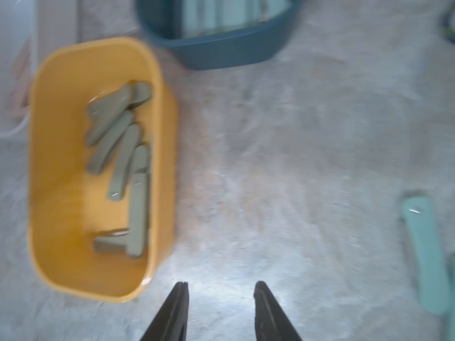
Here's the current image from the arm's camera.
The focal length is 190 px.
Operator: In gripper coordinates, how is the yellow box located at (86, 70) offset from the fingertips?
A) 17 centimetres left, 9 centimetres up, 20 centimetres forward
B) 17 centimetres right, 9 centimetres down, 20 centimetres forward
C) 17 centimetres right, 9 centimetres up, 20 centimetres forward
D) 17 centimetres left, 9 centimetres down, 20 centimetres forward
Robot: A)
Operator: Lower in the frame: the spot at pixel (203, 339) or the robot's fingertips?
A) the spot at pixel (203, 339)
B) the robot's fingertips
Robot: A)
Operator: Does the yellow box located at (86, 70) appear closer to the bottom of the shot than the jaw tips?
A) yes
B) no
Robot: B)
